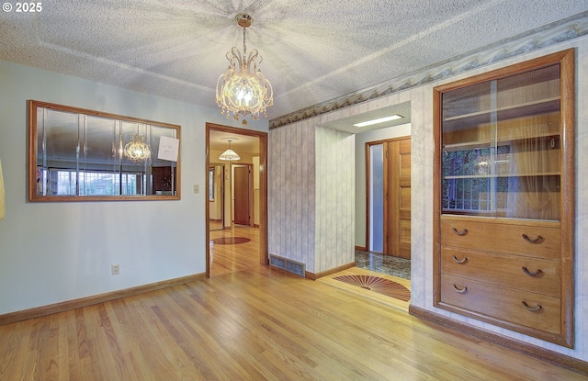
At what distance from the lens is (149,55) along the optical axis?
2318 millimetres

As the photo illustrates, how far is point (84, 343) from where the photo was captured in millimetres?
2053

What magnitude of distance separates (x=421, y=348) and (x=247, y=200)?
7.07 m

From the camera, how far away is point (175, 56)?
2338 mm

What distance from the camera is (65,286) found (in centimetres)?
263

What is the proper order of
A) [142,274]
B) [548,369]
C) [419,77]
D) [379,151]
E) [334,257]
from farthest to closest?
1. [379,151]
2. [334,257]
3. [142,274]
4. [419,77]
5. [548,369]

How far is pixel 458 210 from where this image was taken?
91.3 inches

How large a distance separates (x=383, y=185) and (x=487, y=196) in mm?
2654

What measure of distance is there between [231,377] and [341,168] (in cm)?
294

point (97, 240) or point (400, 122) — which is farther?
point (400, 122)

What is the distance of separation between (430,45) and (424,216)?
1.46 metres

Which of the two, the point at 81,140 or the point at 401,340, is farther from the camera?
the point at 81,140

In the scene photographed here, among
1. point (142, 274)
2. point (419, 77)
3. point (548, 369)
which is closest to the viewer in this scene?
point (548, 369)

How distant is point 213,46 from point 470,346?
3.14m

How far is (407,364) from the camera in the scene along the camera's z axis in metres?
1.81

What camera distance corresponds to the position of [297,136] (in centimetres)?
383

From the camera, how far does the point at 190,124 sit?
3.51 meters

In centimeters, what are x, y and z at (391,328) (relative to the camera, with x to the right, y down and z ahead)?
(85, 120, 229)

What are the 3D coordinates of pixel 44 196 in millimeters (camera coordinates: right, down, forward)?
(-2409, 53, 2549)

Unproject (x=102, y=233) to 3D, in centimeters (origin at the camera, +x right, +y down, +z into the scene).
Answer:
(-207, 47, 285)

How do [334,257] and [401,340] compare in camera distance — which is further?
[334,257]

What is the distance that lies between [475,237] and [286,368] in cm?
181

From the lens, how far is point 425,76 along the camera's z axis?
2.47 meters
